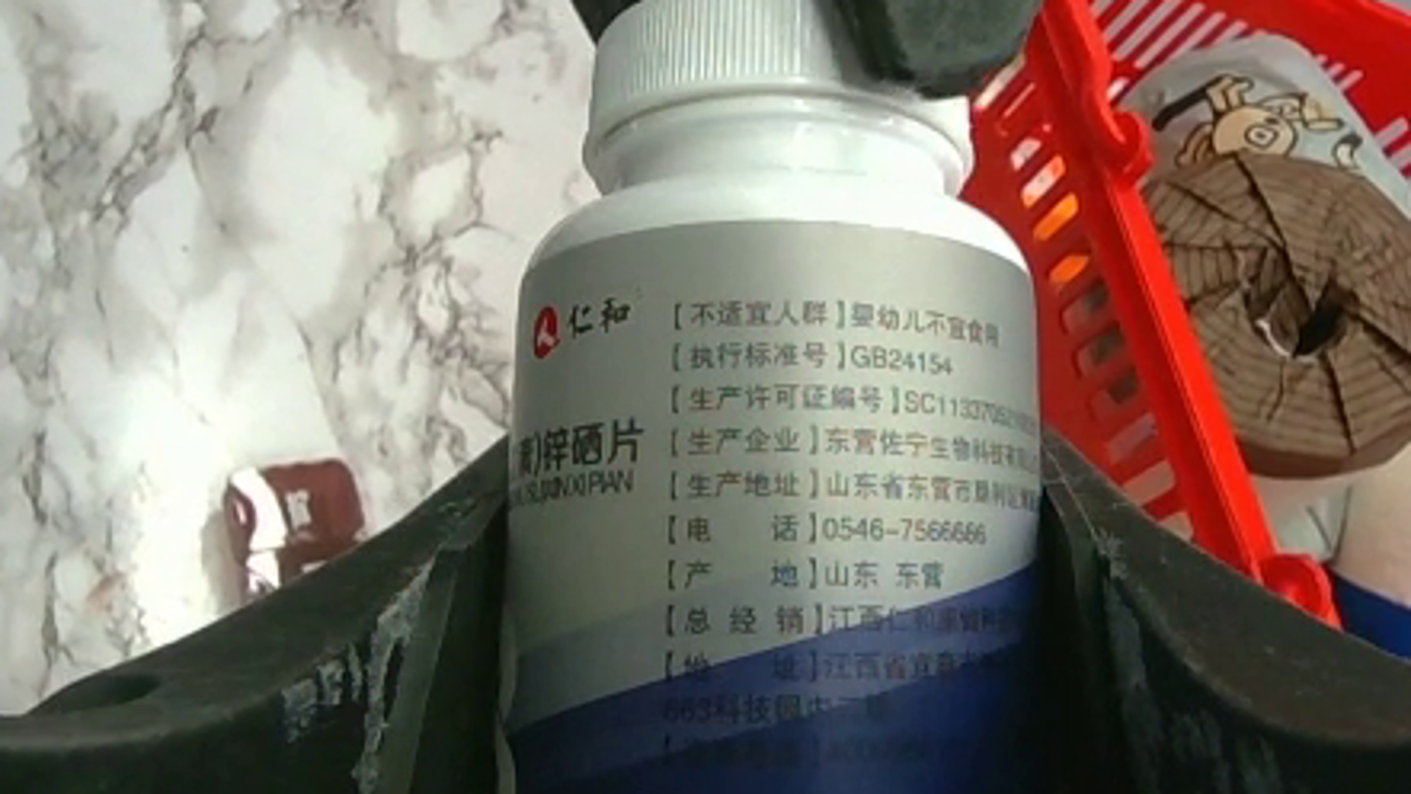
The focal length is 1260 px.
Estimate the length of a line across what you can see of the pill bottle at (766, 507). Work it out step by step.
Real span ≈ 4.6 cm
Opposite edges: (510, 515), (1037, 500)
Apparent span = sqrt((1037 - 510)^2 + (515 - 500)^2) = 527 px
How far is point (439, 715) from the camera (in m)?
0.099
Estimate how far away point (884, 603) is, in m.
0.096
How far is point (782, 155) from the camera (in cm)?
11.0
